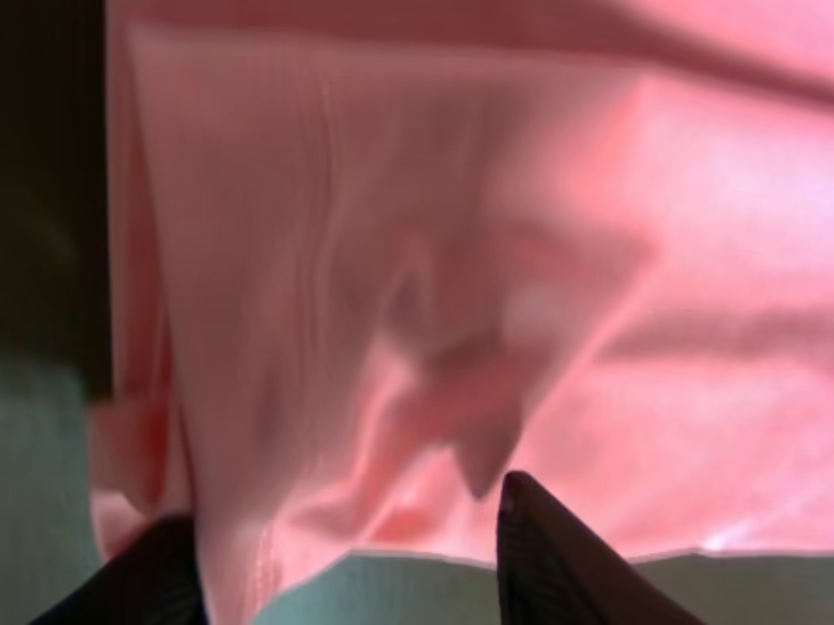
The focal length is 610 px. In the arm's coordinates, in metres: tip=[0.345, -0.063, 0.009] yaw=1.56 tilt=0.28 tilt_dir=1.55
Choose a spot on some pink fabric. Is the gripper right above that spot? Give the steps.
Pink fabric: at (533, 183)
Where the gripper would land: (331, 451)
Error right in the picture ~ 0.034 m
Error up in the picture ~ 0.044 m
Picture right, in the arm's axes = (cos(yaw), sin(yaw)) = (cos(1.56), sin(1.56)) = (0.011, 1.000)
Picture up, in the arm's axes = (-sin(yaw), cos(yaw)) = (-1.000, 0.011)
Move = error right * picture right + error up * picture up = 0.034 * (0.011, 1.000) + 0.044 * (-1.000, 0.011) = (-0.044, 0.034) m
Target = tip + move = (0.345, -0.063) + (-0.044, 0.034) = (0.301, -0.029) m
Length of the move = sqrt((-0.044)**2 + 0.034**2) = 0.056 m
Lined up (within 0.02 m)? 0.056 >= 0.02, so no
